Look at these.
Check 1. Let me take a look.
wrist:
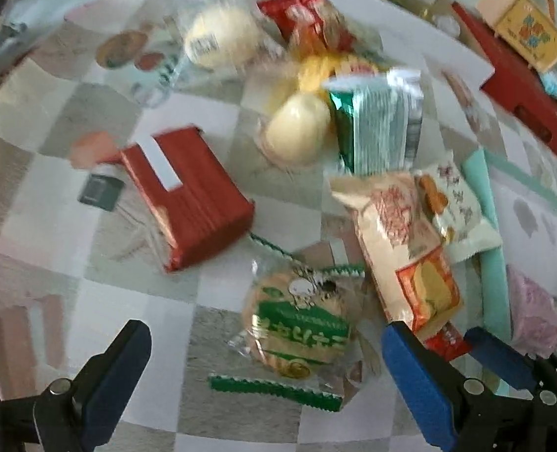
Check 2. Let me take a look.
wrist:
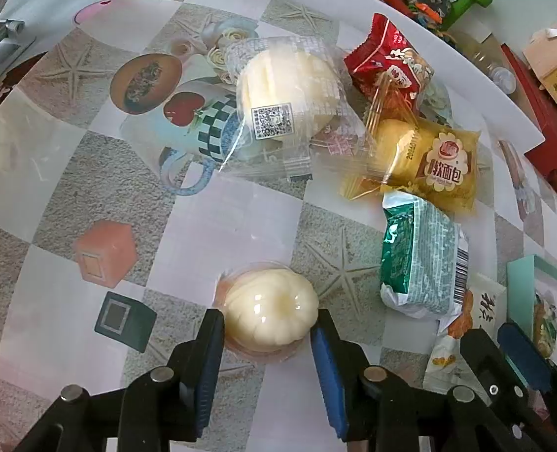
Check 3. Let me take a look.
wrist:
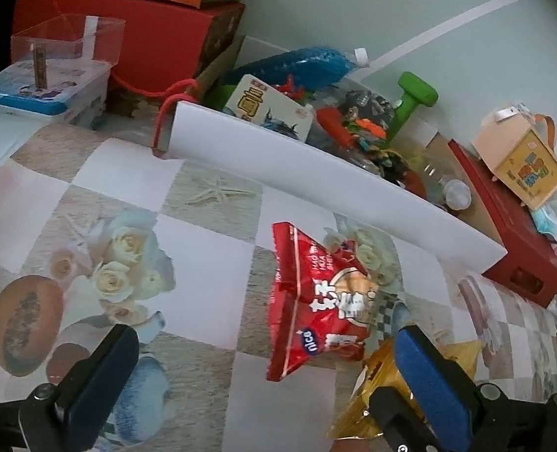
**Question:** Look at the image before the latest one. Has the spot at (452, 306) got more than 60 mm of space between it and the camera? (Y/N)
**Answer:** Y

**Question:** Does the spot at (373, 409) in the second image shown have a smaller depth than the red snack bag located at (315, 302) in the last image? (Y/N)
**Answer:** Y

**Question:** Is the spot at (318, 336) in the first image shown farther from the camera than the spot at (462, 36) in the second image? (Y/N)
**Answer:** N

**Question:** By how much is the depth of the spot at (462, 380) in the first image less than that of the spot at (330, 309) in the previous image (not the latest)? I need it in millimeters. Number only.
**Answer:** 76

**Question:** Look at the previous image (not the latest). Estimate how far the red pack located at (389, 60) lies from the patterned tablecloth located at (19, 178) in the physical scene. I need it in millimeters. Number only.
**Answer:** 211

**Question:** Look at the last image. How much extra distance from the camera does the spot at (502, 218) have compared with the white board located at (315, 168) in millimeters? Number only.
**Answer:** 122

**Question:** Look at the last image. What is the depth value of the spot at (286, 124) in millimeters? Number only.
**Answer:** 333

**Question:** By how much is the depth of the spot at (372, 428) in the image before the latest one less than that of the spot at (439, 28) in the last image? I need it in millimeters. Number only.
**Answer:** 328

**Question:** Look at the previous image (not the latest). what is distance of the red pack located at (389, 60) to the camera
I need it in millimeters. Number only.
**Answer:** 153

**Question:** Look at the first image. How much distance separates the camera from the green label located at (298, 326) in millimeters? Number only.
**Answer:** 130

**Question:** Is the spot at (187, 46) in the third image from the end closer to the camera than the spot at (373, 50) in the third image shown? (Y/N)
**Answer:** Y

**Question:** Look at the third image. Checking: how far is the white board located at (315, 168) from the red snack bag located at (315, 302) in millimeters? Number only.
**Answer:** 144

